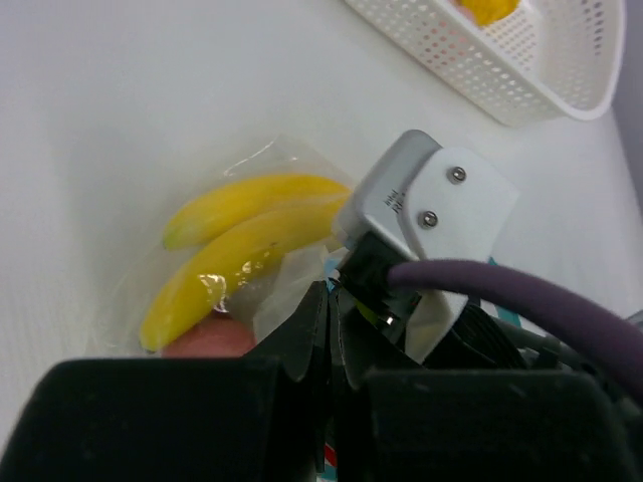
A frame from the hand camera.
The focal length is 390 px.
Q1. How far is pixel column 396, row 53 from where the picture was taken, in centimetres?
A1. Roughly 40.2 centimetres from the viewpoint.

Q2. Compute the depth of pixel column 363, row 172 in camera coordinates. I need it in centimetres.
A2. Around 36.5 centimetres.

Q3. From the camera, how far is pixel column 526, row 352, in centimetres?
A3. Somewhere near 16.7 centimetres.

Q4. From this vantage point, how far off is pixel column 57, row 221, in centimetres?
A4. Around 25.6 centimetres.

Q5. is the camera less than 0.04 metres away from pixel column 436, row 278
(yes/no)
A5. No

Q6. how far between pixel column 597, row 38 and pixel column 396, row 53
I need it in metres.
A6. roughly 0.258 metres

